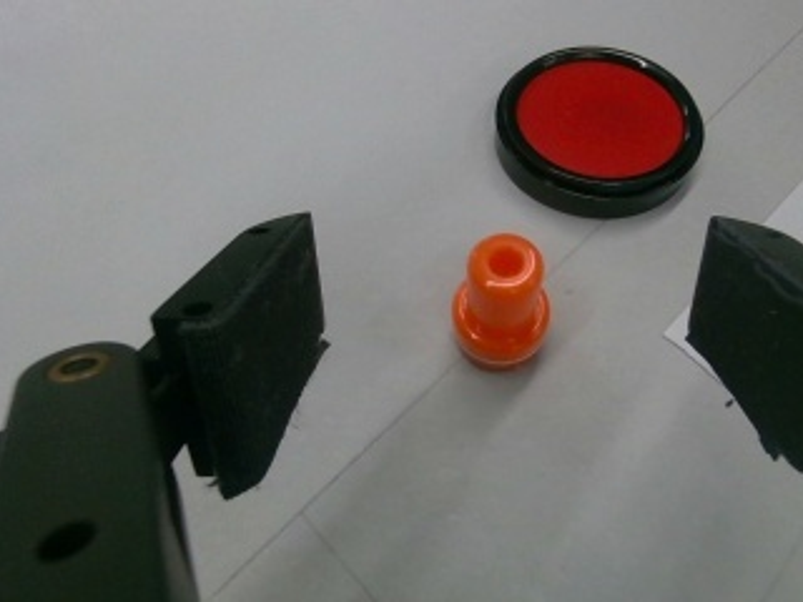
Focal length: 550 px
Is the red black-rimmed disc narrow enough to fit between fingers that open to 9 cm? Write 1 for yes and 0 for no.
=> 1
From what you can see on screen, is the small orange knob-shaped stamp up or down from the red black-rimmed disc?
=> Down.
Does the red black-rimmed disc have to move left or right to be centred horizontally in the picture?
=> Left.
